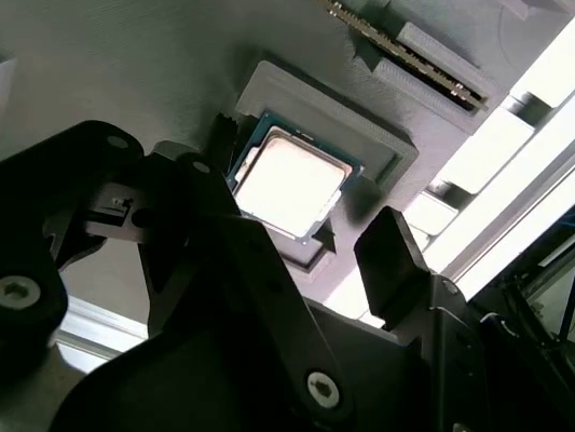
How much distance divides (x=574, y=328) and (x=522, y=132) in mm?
1378

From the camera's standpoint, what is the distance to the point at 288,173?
5.47 inches

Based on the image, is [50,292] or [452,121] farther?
[452,121]

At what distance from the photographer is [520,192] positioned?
16.9 centimetres

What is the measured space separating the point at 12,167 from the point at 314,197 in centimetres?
8.8

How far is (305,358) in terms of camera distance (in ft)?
0.23

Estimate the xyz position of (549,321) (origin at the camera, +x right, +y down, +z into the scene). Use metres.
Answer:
(0.727, 0.292, 1.203)

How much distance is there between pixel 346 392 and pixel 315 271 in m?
0.10

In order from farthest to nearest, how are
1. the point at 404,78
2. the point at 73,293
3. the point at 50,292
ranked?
1. the point at 73,293
2. the point at 404,78
3. the point at 50,292

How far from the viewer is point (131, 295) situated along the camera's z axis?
188mm

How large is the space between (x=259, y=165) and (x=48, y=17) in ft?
0.26

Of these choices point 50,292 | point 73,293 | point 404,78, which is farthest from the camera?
point 73,293

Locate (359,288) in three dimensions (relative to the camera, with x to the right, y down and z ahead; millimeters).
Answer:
(32, 33, 194)

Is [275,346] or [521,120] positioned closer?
[275,346]

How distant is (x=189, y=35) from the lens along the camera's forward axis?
128 millimetres

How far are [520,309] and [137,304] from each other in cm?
113.8

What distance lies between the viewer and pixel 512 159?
0.528 ft

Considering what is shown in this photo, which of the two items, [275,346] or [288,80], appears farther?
[288,80]

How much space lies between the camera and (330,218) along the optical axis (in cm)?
16.6

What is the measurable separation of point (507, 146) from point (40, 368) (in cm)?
15.9

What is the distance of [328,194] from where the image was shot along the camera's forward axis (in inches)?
5.65

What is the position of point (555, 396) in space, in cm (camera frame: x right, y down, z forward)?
(5.9, 4.0, 9.6)

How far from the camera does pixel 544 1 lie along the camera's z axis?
0.11 metres
